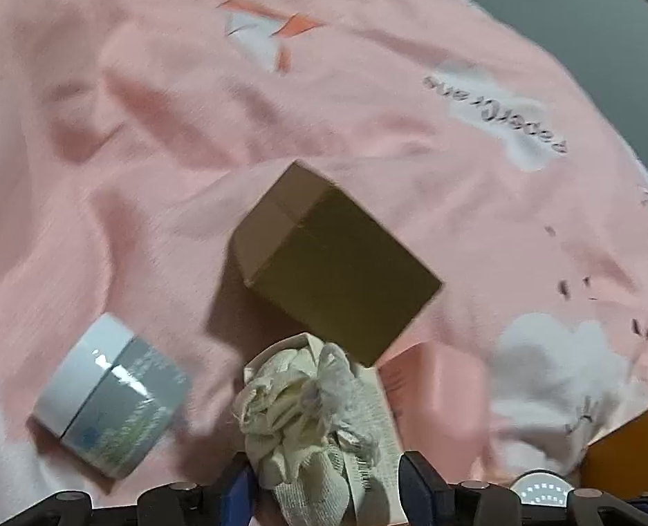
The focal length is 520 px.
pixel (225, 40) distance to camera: 0.309 meters
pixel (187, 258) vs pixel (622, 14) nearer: Pixel (187, 258)
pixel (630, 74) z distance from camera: 1.709 meters
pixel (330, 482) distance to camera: 0.129 meters
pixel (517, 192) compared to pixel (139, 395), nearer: Pixel (139, 395)
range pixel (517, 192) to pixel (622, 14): 1.736 meters
